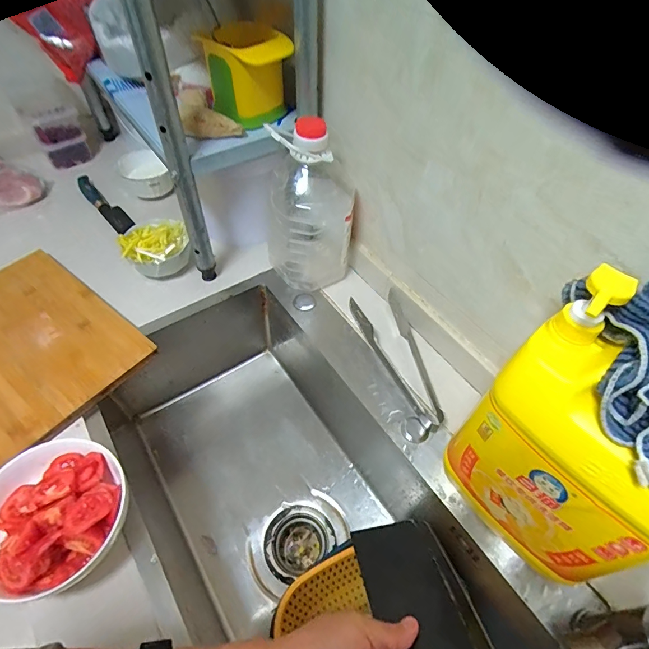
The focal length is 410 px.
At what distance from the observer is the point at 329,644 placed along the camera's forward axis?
0.28 meters

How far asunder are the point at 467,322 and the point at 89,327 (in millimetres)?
570

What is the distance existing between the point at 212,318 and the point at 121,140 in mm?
659

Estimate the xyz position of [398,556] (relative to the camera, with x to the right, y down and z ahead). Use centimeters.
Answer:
(6.9, 21.8, 38.7)

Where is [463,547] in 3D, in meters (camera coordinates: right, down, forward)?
(0.172, 0.276, 0.508)

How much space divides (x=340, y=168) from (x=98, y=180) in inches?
22.91

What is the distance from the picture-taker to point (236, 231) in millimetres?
721

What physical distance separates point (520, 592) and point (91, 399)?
1.914 feet

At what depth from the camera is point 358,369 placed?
2.062 ft

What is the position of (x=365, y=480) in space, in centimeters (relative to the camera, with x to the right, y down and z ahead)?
(7.0, 26.6, 70.2)

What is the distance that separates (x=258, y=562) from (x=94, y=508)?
0.970ft

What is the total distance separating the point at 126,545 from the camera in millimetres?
462

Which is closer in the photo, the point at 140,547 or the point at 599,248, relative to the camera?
the point at 599,248

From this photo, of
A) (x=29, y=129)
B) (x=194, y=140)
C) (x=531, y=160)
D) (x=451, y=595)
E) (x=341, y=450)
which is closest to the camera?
(x=451, y=595)

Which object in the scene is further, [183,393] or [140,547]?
[183,393]

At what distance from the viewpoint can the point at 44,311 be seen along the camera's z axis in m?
0.69

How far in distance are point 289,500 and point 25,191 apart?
31.43 inches

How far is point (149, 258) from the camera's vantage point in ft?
2.24

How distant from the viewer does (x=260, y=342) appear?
828mm

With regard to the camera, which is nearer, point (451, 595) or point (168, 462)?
point (451, 595)

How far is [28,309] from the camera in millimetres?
681

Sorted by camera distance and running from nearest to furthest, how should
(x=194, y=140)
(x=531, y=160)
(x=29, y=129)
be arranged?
(x=531, y=160)
(x=194, y=140)
(x=29, y=129)

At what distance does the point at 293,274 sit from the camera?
71.2 centimetres
